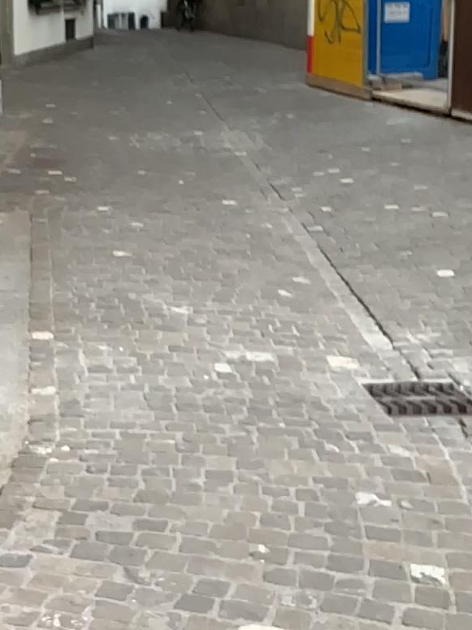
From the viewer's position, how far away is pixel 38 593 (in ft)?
10.5

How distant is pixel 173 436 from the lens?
4324mm

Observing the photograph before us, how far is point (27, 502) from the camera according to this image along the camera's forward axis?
12.3 feet

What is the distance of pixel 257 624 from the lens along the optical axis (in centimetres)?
312

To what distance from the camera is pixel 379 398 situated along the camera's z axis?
4.80 metres

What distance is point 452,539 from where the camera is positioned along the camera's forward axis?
3.67 metres
